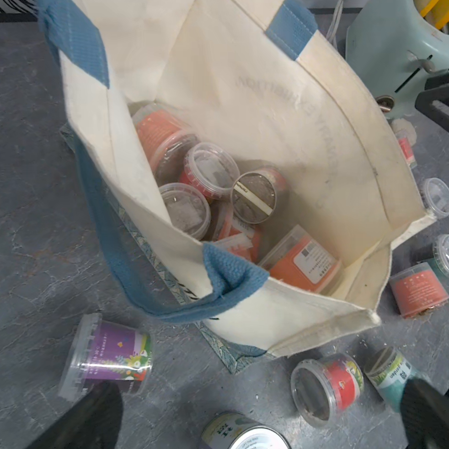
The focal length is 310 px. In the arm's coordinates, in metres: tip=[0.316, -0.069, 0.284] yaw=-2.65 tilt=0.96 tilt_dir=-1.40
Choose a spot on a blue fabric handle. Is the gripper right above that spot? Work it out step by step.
Blue fabric handle: at (67, 27)
Spot straight below the gripper: (155, 376)
Error right in the image: about -0.093 m
Error up in the image: about 0.163 m
Image right, in the arm's axes = (cos(yaw), sin(yaw)) = (cos(-2.65), sin(-2.65)) = (-0.882, -0.472)
Image up, in the arm's axes = (-sin(yaw), cos(yaw)) = (0.472, -0.882)
Move = error right * image right + error up * image up = -0.093 * (-0.882, -0.472) + 0.163 * (0.472, -0.882) = (0.159, -0.100) m
New position = tip + move = (0.316, -0.069) + (0.159, -0.100) = (0.475, -0.169) m
Length of the move = sqrt(0.159^2 + (-0.100)^2) = 0.188 m
Lined up (within 0.02 m)? 0.188 >= 0.02, so no
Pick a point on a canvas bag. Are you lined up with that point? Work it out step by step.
Canvas bag: at (168, 25)
Spot straight below the gripper: (155, 376)
Error right in the image: about -0.044 m, ignoring height (the point only appears right of the landing spot because of the viewpoint)
Error up in the image: about 0.292 m
Image right, in the arm's axes = (cos(yaw), sin(yaw)) = (cos(-2.65), sin(-2.65)) = (-0.882, -0.472)
Image up, in the arm's axes = (-sin(yaw), cos(yaw)) = (0.472, -0.882)
Move = error right * image right + error up * image up = -0.044 * (-0.882, -0.472) + 0.292 * (0.472, -0.882) = (0.177, -0.237) m
New position = tip + move = (0.316, -0.069) + (0.177, -0.237) = (0.493, -0.306) m
Length of the move = sqrt(0.177^2 + (-0.237)^2) = 0.296 m
Lined up (within 0.02 m)? 0.296 >= 0.02, so no
